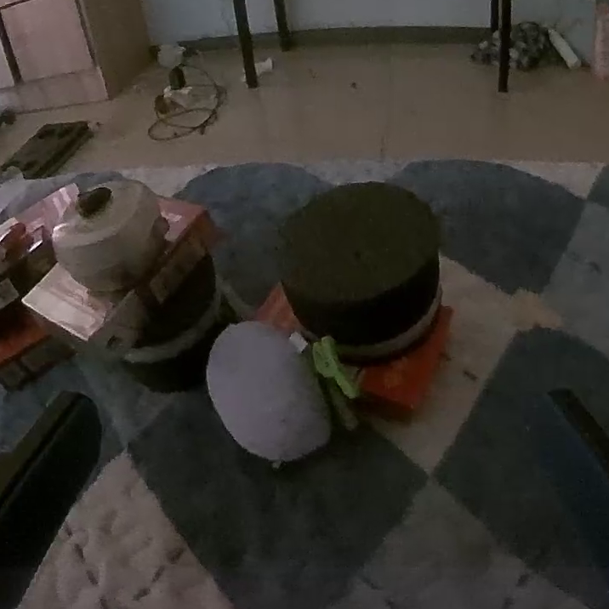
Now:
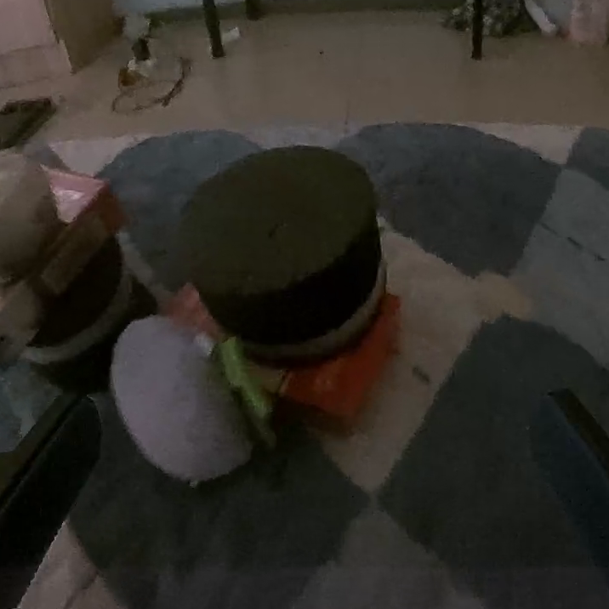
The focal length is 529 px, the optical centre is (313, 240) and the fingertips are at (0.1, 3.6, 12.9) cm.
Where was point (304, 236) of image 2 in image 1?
[384, 258]
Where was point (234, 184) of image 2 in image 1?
[321, 213]
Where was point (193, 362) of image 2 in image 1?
[289, 359]
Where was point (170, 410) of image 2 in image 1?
[266, 400]
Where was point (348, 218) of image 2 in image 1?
[418, 244]
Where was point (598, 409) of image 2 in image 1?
[607, 412]
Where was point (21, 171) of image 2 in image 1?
[138, 194]
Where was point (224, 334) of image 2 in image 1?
[314, 336]
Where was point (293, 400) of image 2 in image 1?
[367, 392]
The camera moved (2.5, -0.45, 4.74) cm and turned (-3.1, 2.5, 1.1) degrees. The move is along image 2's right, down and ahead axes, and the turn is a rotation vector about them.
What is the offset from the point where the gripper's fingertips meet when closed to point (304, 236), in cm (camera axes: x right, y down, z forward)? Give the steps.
In image 1: (384, 258)
Lens distortion: small
With the camera's turn undone = (384, 258) rotated by (3.1, -2.5, -1.1) degrees = (361, 228)
Disparity in x = 361 - 304 = 57 px
Pixels from centre = 361 - 313 = 48 px
Depth = (focal length * move right - pixels from centre * move ahead) / disparity = (529 * 2.5 - 48 * 4.74) / 57 = (1322.5 - 227.52) / 57 = 1094.98 / 57 = 19.2 cm
Right of the camera = (x - centre x) * depth / focal length = (304 - 313) * 19.2 / 529 = -0.3 cm
Down from the camera = (y - centre y) * depth / focal length = (236 - 240) * 19.2 / 529 = -0.1 cm
From the fingertips = (right, down, depth) - fingertips = (-0.3, -0.1, 19.2) - (0.1, 3.6, 12.9) = (-0.4, -3.7, 6.3) cm
Would the fingertips close on that exact spot? no
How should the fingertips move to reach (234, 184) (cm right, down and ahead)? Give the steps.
In image 1: (321, 213)
Lens distortion: small
With the camera's turn undone = (321, 213) rotated by (3.1, -2.5, -1.1) degrees = (297, 184)
Disparity in x = 297 - 234 = 63 px
Pixels from centre = 297 - 313 = -16 px
Depth = (focal length * move right - pixels from centre * move ahead) / disparity = (529 * 2.5 - (-16) * 4.74) / 63 = (1322.5 - (-75.84)) / 63 = 1398.34 / 63 = 22.2 cm
Right of the camera = (x - centre x) * depth / focal length = (234 - 313) * 22.2 / 529 = -3.3 cm
Down from the camera = (y - centre y) * depth / focal length = (184 - 240) * 22.2 / 529 = -2.4 cm
From the fingertips = (right, down, depth) - fingertips = (-3.3, -2.4, 22.2) - (0.1, 3.6, 12.9) = (-3.4, -6.0, 9.3) cm
Would the fingertips close on that exact spot? no
